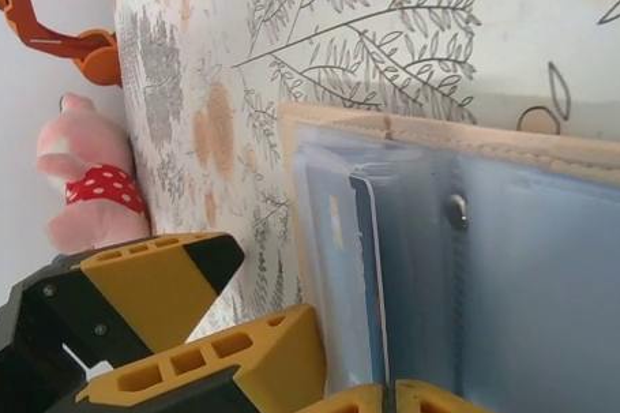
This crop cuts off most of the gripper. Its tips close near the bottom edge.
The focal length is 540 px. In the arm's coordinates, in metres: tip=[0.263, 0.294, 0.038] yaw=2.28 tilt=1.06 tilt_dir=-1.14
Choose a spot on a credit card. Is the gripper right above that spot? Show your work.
Credit card: at (375, 285)
Spot straight below the gripper: (494, 375)
Offset right in the image ≈ -0.016 m
Offset up in the image ≈ 0.017 m
Image right, in the arm's axes = (cos(yaw), sin(yaw)) = (cos(2.28), sin(2.28)) = (-0.651, 0.759)
Image up, in the arm's axes = (-sin(yaw), cos(yaw)) = (-0.759, -0.651)
Move = offset right × image right + offset up × image up = -0.016 × (-0.651, 0.759) + 0.017 × (-0.759, -0.651) = (-0.002, -0.023) m
New position = tip + move = (0.263, 0.294) + (-0.002, -0.023) = (0.261, 0.271) m
Length of the move = √((-0.002)² + (-0.023)²) = 0.023 m
Lined up (within 0.02 m)? 0.023 ≥ 0.02, so no
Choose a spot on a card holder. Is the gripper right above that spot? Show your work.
Card holder: at (604, 300)
Spot straight below the gripper: (494, 375)
Offset right in the image ≈ 0.023 m
Offset up in the image ≈ 0.024 m
Image right, in the arm's axes = (cos(yaw), sin(yaw)) = (cos(2.28), sin(2.28)) = (-0.651, 0.759)
Image up, in the arm's axes = (-sin(yaw), cos(yaw)) = (-0.759, -0.651)
Move = offset right × image right + offset up × image up = 0.023 × (-0.651, 0.759) + 0.024 × (-0.759, -0.651) = (-0.033, 0.002) m
New position = tip + move = (0.263, 0.294) + (-0.033, 0.002) = (0.230, 0.296) m
Length of the move = √((-0.033)² + 0.002²) = 0.033 m
Lined up (within 0.02 m)? 0.033 ≥ 0.02, so no
